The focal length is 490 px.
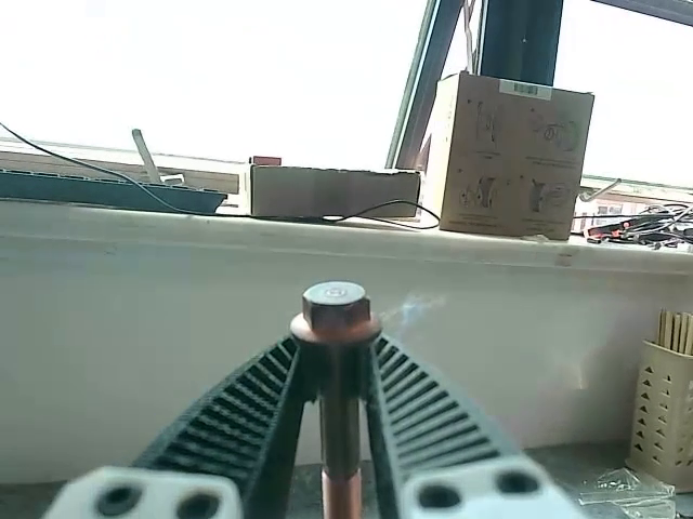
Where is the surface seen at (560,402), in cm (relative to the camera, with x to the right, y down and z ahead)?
(27.6, 18.4, 63.1)

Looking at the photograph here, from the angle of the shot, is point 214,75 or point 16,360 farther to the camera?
point 214,75

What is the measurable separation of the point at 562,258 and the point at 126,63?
687mm

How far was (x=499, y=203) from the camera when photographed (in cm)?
59.2

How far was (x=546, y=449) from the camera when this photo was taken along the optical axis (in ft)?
2.062

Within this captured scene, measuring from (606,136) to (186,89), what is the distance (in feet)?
3.397

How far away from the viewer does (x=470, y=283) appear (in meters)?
0.566

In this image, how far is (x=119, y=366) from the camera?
471mm

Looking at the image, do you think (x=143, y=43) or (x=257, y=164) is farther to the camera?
(x=143, y=43)

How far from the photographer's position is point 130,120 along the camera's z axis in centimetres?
76.8

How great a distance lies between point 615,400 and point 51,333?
0.676 meters

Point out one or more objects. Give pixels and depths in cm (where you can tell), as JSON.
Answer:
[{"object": "copper bolt", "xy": [337, 308]}, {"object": "pale wall", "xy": [164, 358], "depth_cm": 48.2}]

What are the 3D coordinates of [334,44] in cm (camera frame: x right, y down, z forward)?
(-2.1, -36.7, 83.5)

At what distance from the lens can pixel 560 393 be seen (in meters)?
0.628

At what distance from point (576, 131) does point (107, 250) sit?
0.554 m

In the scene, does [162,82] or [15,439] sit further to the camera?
[162,82]

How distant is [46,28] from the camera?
28.08 inches

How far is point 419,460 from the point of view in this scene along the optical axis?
83 millimetres
